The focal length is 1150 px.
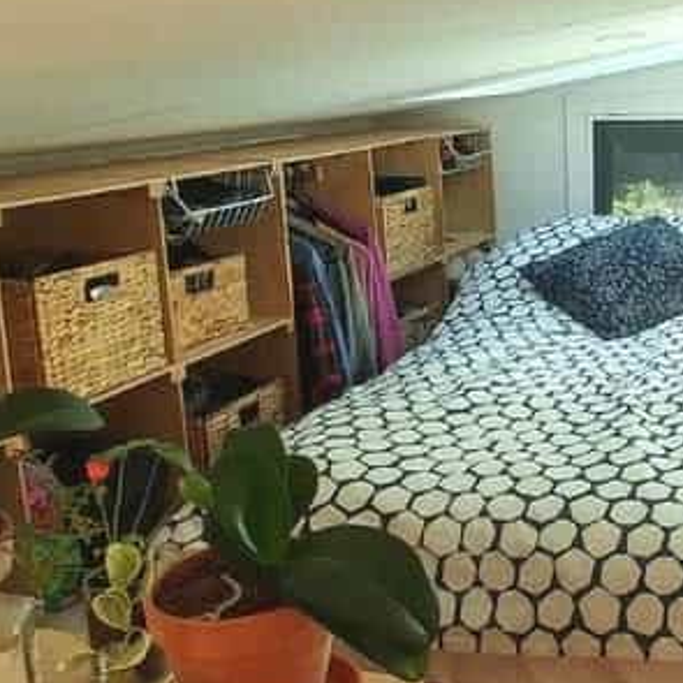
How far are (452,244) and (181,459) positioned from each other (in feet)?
11.1

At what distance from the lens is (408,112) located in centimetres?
453

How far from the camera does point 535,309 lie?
3.78 m

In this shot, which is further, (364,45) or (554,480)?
(554,480)

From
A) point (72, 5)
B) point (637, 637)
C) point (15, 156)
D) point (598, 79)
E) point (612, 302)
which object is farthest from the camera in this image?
point (598, 79)

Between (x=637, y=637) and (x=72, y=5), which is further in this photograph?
(x=637, y=637)

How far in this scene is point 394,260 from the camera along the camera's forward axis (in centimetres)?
395

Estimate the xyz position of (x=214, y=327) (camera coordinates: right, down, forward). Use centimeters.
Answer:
(-32, -4, 300)

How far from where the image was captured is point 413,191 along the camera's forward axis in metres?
4.06

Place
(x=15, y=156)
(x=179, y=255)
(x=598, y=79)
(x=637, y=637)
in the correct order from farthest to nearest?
(x=598, y=79)
(x=179, y=255)
(x=15, y=156)
(x=637, y=637)

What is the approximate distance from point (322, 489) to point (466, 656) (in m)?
0.47

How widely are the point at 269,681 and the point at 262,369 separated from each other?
229 centimetres

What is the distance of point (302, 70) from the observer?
202 centimetres

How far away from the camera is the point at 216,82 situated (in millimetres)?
1948

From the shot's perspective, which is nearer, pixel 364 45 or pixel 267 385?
pixel 364 45

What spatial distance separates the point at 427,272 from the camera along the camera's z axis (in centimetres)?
443

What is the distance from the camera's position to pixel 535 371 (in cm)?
318

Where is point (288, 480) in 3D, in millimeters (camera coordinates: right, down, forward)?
(-52, 142, 1202)

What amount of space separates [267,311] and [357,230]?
0.58m

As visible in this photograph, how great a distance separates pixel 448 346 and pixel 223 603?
2.38m

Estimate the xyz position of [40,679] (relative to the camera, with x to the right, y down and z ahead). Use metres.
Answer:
(-0.35, 0.40, 1.43)

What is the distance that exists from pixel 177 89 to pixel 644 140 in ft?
10.1

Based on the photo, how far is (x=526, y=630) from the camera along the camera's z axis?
228cm
